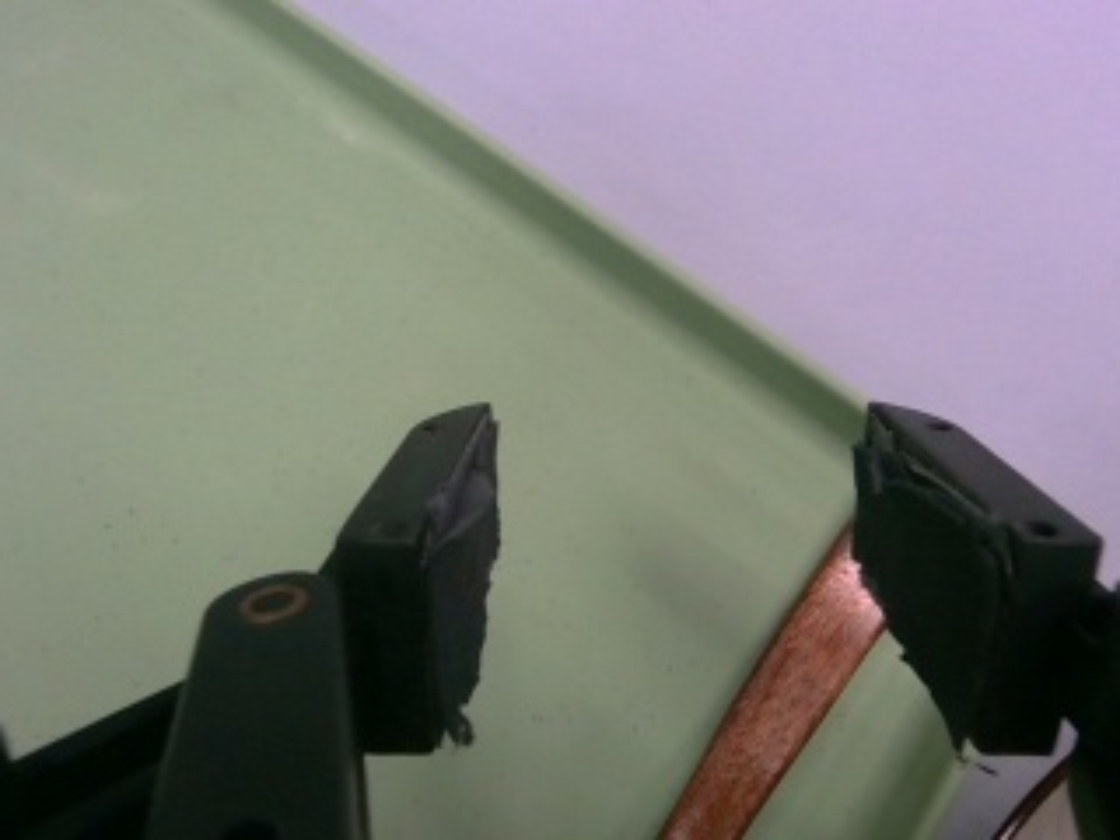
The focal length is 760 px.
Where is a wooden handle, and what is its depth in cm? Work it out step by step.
Location: (831, 635)
Endpoints: (751, 680), (816, 721)
Size in the image = √((816 − 751)² + (721 − 680)²) = 77 px
Real size ≈ 1.3 cm
Distance from the camera = focal length × real size / size in the image = 760 × 1.3 / 77 = 12.8 cm
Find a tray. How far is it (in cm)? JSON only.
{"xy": [222, 264], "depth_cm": 16.4}
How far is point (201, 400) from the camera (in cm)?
15.2
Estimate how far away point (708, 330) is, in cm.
15.9
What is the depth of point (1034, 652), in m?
0.071
